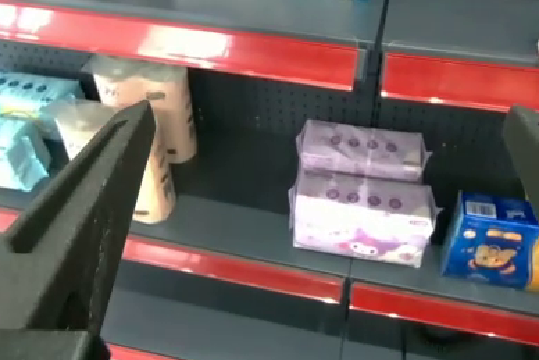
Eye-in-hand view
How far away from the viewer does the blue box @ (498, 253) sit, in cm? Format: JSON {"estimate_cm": 63.1}
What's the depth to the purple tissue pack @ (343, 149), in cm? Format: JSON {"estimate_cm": 74.6}
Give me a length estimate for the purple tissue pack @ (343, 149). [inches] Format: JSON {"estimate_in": 8.2}
